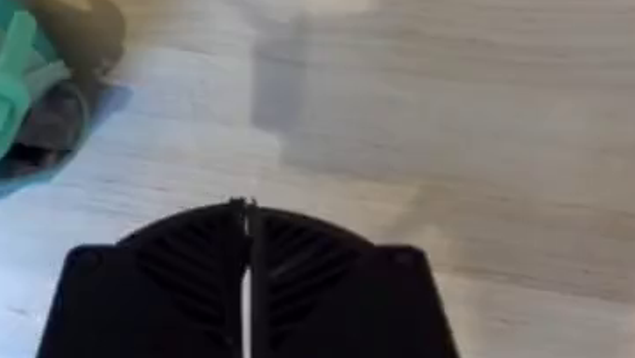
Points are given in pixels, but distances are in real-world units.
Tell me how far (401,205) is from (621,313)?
108 mm

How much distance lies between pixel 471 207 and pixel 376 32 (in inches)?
3.41

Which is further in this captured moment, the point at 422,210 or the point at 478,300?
the point at 478,300

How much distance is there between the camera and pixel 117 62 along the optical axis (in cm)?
26.1

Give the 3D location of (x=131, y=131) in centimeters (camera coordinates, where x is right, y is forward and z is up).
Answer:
(-8.2, 27.8, 2.1)

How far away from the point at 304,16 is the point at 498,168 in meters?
0.100

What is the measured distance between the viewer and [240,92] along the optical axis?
264 mm

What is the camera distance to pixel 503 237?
0.287 m

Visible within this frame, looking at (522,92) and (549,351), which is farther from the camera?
(549,351)

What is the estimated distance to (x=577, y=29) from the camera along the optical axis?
23.9 centimetres

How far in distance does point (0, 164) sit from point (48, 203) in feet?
0.310

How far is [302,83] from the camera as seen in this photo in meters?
0.259

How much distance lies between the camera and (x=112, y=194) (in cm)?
29.7

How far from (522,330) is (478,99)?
11.9cm

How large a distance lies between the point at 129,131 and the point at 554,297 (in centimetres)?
20.2

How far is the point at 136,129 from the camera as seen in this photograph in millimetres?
277

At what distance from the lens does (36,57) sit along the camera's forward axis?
0.728ft

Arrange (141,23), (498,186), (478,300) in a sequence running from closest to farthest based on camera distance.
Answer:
(141,23) < (498,186) < (478,300)

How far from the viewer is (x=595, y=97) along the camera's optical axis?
9.92 inches

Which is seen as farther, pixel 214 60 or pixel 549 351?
pixel 549 351

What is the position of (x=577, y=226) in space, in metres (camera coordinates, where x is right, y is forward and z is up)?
(0.106, 0.281, -0.019)

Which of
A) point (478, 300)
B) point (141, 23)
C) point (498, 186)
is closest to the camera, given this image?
point (141, 23)

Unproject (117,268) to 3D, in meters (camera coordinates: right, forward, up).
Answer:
(-0.050, 0.157, -0.022)
